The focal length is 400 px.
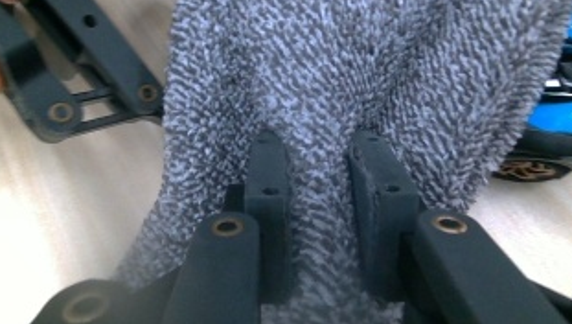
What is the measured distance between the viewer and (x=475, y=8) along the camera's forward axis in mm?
92

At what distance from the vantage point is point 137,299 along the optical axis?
6.1 centimetres

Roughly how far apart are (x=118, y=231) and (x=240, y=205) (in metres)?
0.08

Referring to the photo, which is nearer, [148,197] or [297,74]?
[297,74]

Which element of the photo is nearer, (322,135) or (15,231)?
(322,135)

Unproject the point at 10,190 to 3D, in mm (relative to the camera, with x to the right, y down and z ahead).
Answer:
(-105, 11, 151)

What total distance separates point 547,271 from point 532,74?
0.237ft

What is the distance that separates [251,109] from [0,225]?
11.5cm

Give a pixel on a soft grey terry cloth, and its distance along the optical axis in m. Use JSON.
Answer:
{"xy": [370, 39], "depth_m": 0.094}

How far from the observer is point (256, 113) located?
9.7 centimetres

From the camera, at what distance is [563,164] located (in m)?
0.12

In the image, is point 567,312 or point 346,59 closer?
point 567,312

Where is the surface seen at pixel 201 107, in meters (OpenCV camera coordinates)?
(-0.020, -0.013, 0.093)

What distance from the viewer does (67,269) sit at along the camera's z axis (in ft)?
0.46

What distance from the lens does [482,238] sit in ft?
0.22

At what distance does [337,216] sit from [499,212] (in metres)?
0.08

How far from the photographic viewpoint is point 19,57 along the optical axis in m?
0.09

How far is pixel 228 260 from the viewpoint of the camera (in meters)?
0.06
